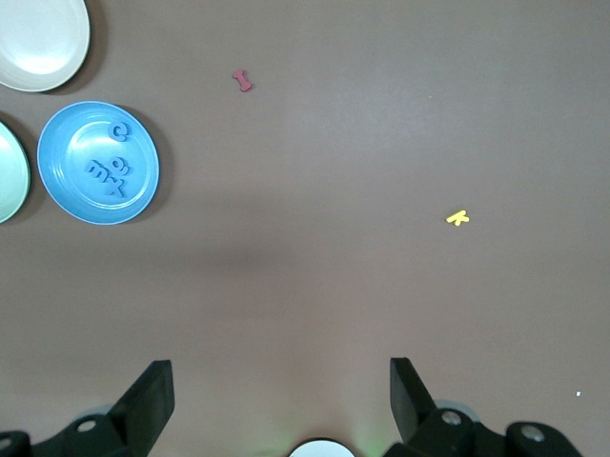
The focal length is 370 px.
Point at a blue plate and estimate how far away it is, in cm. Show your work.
Position in the image: (98, 161)
Edge pixels: (98, 102), (98, 223)
Apparent span = 223 - 102 = 121 px
True span ≈ 19.4 cm
Depth = focal length · true span / apparent span = 370 · 19.4 / 121 = 59.3 cm
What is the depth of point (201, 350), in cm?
68.7
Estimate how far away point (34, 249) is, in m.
0.649
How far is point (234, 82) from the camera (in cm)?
57.8
